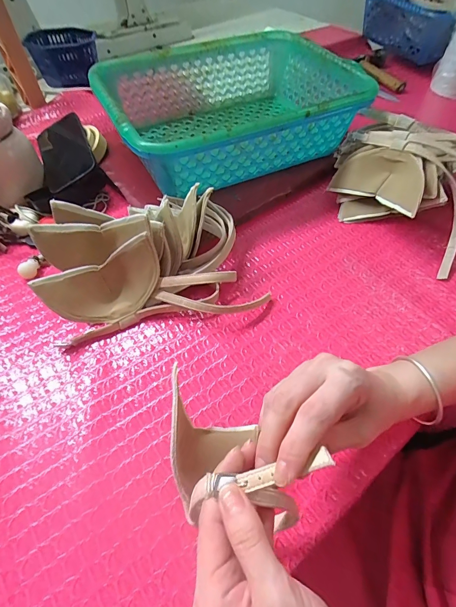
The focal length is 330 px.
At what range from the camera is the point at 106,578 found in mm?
242

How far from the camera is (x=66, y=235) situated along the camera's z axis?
351mm

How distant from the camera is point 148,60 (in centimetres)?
51.3

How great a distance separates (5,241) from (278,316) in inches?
14.65

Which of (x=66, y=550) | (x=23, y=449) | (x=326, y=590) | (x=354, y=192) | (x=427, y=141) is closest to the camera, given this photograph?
(x=66, y=550)

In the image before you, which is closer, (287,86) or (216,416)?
(216,416)

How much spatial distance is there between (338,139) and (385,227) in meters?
0.160

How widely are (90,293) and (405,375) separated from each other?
1.007 feet

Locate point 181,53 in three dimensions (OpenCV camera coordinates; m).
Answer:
(-0.076, -0.406, 0.537)

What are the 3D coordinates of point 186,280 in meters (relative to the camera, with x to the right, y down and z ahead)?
(-0.043, -0.024, 0.346)

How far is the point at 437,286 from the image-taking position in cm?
40.2

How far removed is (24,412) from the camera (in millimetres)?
314

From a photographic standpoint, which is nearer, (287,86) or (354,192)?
(354,192)

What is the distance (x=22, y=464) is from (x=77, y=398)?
6.6cm

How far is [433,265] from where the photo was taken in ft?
1.399

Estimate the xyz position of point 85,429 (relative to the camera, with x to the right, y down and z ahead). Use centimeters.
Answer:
(-13.1, 11.6, 30.3)

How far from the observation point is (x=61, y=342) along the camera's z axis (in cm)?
35.7

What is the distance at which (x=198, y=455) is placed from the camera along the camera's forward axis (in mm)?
257

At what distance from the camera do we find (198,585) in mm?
157

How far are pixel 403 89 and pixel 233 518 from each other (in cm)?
85.8

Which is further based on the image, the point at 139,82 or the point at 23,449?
the point at 139,82

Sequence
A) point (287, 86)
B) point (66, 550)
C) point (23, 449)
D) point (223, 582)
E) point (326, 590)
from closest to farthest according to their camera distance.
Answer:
point (223, 582) < point (66, 550) < point (23, 449) < point (326, 590) < point (287, 86)

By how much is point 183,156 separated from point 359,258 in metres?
0.255
